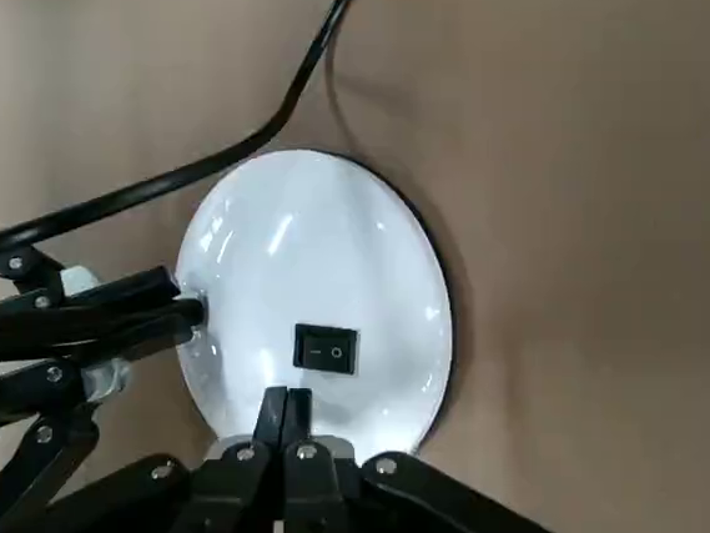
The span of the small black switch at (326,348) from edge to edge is 18 millimeters.
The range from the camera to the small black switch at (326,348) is 183 millimeters.
